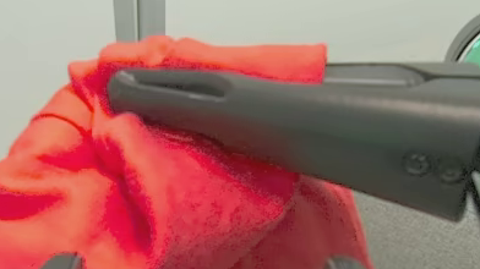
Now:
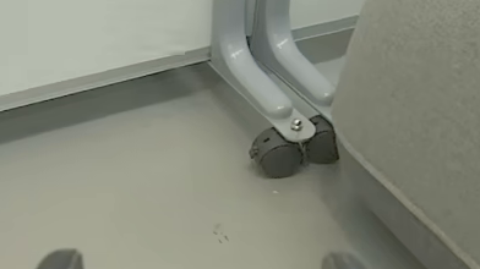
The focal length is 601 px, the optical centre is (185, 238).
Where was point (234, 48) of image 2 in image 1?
hidden
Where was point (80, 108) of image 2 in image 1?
hidden
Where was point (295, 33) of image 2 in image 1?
hidden
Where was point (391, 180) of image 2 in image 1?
out of view
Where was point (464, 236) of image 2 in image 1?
out of view
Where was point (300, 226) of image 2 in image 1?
out of view
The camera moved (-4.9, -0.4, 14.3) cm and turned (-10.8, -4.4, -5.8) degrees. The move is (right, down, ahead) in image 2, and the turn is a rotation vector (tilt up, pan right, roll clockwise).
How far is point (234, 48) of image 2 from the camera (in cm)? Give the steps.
Same point in image 1: hidden, so can't triangulate
Depth by eye ≈ 77.6 cm
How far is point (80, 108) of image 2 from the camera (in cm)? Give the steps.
Same point in image 1: hidden, so can't triangulate
Depth by eye ≈ 82.1 cm
